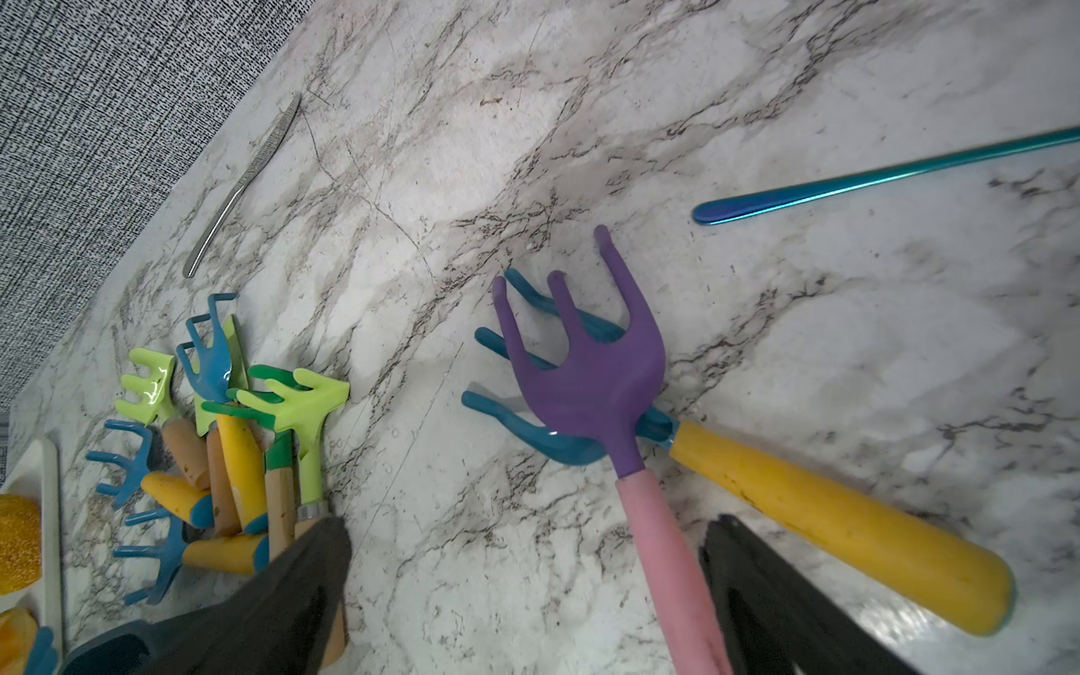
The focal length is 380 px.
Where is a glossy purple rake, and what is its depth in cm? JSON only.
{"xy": [590, 399], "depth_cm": 17.6}
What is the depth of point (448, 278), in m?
0.263
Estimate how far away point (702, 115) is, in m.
0.206
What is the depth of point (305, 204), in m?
0.354
